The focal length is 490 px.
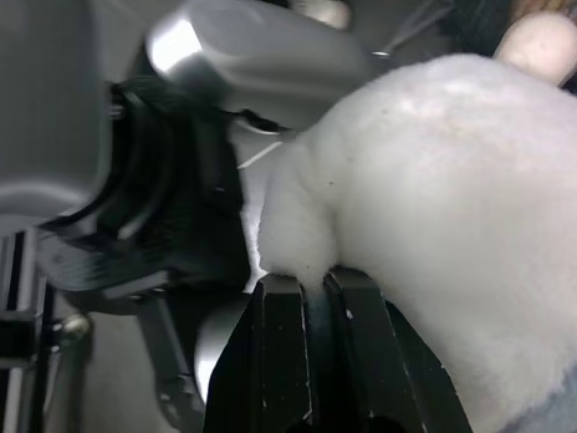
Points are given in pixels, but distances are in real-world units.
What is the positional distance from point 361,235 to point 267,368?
39 millimetres

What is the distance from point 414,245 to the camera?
93 mm

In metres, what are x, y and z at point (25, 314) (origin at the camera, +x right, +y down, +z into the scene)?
(-0.452, 0.168, 0.804)

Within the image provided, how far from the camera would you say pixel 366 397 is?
0.064m

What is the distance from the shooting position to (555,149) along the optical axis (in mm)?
92

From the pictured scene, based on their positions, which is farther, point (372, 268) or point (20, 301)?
point (20, 301)

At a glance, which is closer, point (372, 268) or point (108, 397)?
point (372, 268)

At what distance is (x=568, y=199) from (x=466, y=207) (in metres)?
0.017

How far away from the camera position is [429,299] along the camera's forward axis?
0.302 feet

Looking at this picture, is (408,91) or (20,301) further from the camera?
(20,301)

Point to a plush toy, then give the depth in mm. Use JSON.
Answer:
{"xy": [480, 182], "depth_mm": 92}

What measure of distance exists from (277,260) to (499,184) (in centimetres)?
4.3

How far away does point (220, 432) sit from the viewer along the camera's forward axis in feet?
0.195

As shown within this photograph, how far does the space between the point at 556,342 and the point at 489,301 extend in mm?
12

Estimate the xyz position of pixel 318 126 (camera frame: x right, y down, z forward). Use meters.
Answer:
(0.007, -0.020, 0.109)

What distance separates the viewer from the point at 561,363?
0.086 meters

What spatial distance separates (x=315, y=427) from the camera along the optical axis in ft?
0.202

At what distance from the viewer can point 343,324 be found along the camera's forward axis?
76mm
